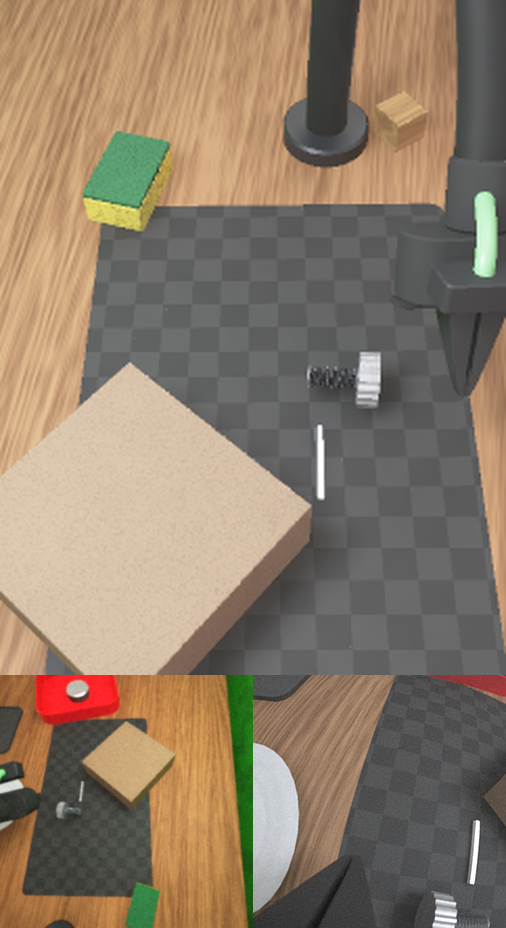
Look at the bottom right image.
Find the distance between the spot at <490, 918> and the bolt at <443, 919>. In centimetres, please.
9.2cm.
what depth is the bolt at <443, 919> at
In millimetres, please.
112mm.
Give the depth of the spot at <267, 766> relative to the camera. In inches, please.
7.2in.
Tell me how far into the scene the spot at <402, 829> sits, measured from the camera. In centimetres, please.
18.2cm.
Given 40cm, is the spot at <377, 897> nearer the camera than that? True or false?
True.
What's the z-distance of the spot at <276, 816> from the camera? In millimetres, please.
168mm.
